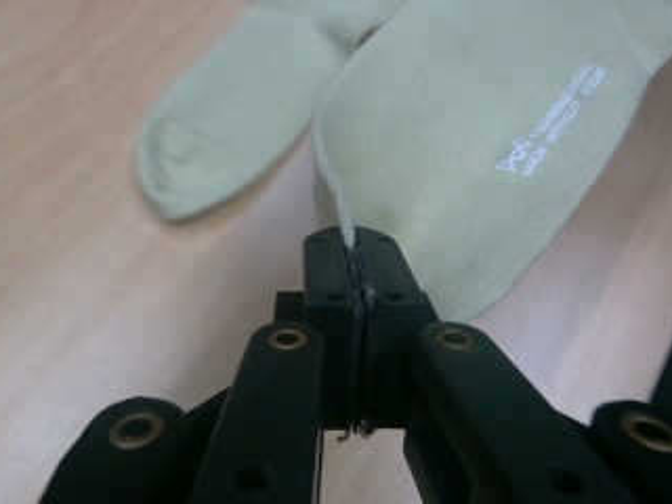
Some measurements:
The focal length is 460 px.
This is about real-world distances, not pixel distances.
Give an estimate of the distance between point (297, 383) and point (202, 139).
19.2 centimeters
Relative to the camera, is the pale green sock at (488, 135) nearer than point (297, 383)? True or false?
False
Quick check: how far is the pale green sock at (488, 135) from point (481, 263)?
3.6 centimeters
Tell me the distance between the camera and point (393, 452).
17.7 centimeters
Work out which of point (565, 114) and point (202, 139) is closer to the camera.
Point (565, 114)
Is it point (481, 263) or point (53, 156) that's closer to the camera?
Point (481, 263)
For the log: distance between point (292, 116) and point (565, 114)?
14.5 centimeters
Along the viewing direction, how far away is point (292, 116)?
23.8 centimeters
